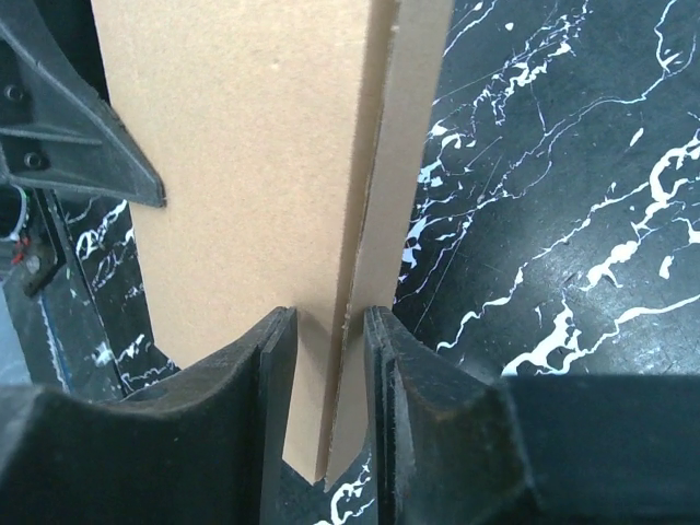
[request] Using depth, how far is the spot at <146, 328> from the spot at <194, 347>?
[reply] 0.186 m
[request] If you measured from the camera, would the spot at <674, 254> or the spot at <459, 117> be closer?
[reply] the spot at <674, 254>
[request] What's the 3D distance the spot at <139, 39> to the spot at <459, 117>?
[reply] 0.185 m
[request] Depth-wise, which is further back, the spot at <139, 39> or the spot at <194, 347>?
[reply] the spot at <194, 347>
[request] From the camera, how far is the spot at <146, 328>?
[reply] 0.377 m
[request] Where along the depth axis is the spot at <172, 36>, counting from the camera?
[reply] 0.142 m
[request] Where along the depth axis is the spot at <150, 195>, counting from the camera?
[reply] 0.183 m
